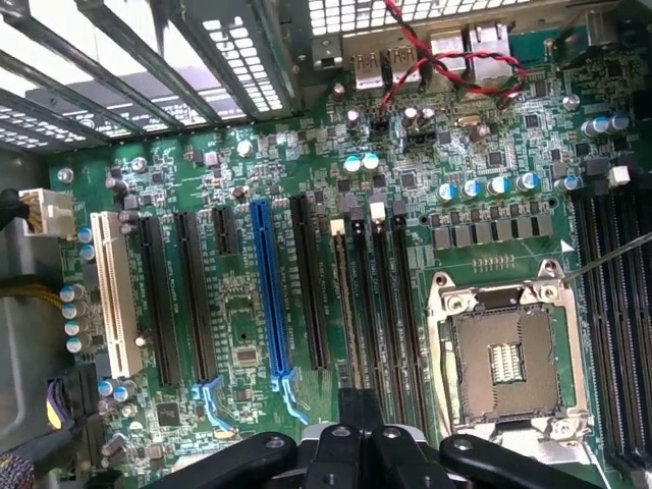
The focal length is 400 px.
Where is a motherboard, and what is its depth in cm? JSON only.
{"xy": [266, 267], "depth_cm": 20.6}
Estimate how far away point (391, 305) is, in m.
0.209
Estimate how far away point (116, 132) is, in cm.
20.5
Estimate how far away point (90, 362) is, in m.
0.220
